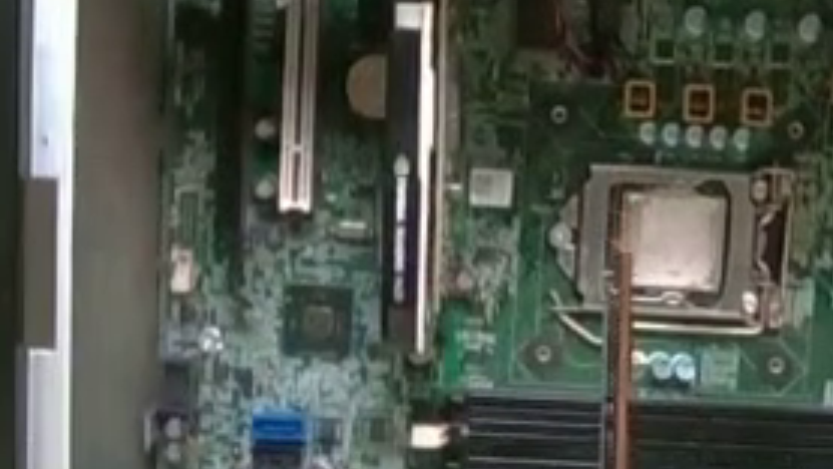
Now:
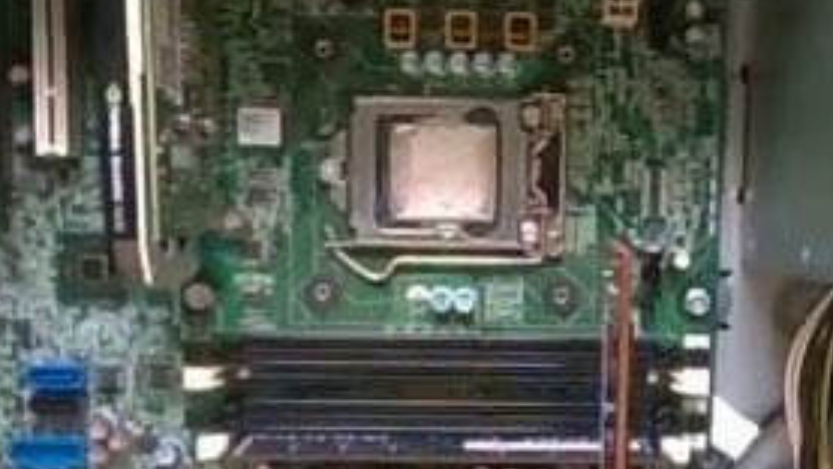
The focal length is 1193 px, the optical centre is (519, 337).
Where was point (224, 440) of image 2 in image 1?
out of view
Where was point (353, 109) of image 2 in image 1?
[588, 176]
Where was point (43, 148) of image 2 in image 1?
[286, 203]
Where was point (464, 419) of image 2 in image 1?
out of view
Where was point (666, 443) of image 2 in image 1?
out of view
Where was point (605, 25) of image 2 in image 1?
out of view
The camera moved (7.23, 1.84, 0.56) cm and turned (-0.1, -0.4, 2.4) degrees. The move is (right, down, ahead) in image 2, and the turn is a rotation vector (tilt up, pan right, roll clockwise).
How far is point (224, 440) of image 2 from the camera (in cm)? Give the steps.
Match in image 1: out of view, so can't triangulate
Depth ≈ 36.1 cm
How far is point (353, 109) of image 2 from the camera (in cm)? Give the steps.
Match in image 1: (588, 176)
Lens distortion: small
Corrected for the turn = (588, 176) rotated by (0.1, 0.4, -2.4) degrees = (590, 171)
Disparity in x = 590 - 353 = 237 px
Pixels from centre = 590 - 519 = 71 px
Depth = (focal length * move right - pixels from centre * move ahead) / disparity = (1193 * 7.23 - 71 * 0.56) / 237 = (8625.39 - 39.76) / 237 = 8585.63 / 237 = 36.2 cm
